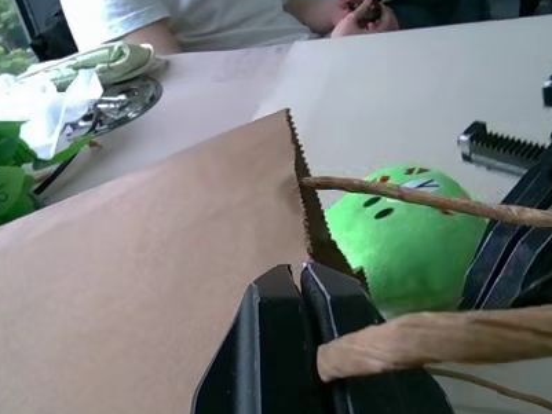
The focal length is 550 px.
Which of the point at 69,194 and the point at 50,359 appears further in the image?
the point at 69,194

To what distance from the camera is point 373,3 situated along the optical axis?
934mm

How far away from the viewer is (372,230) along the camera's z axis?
265mm

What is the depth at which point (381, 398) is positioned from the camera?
5.9 centimetres

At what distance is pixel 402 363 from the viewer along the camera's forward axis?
6.2 centimetres

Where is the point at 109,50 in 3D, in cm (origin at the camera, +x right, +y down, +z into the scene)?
(-20.7, -19.5, 68.8)

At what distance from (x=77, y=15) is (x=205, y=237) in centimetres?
85.4

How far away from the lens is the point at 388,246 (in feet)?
0.832

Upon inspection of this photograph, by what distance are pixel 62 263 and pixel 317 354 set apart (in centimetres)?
14.2

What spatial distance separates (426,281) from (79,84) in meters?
0.453

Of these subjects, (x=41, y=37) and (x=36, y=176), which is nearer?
(x=36, y=176)

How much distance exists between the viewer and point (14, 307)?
17.6cm

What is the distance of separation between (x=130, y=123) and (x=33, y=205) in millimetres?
211

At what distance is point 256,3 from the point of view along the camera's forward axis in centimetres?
98.2

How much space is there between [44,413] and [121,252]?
2.23 inches

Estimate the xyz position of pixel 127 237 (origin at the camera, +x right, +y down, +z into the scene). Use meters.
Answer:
(-0.049, 0.010, 0.179)

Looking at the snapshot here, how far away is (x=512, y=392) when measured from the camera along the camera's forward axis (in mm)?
227

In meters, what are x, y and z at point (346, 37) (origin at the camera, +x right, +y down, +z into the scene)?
(0.089, -0.212, 0.709)

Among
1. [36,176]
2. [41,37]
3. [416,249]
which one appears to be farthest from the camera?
[41,37]

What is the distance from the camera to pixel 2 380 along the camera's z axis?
148mm

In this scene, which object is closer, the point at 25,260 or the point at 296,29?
the point at 25,260

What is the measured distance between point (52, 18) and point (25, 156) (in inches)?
23.12

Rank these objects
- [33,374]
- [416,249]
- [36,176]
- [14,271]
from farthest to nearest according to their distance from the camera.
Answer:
[36,176]
[416,249]
[14,271]
[33,374]
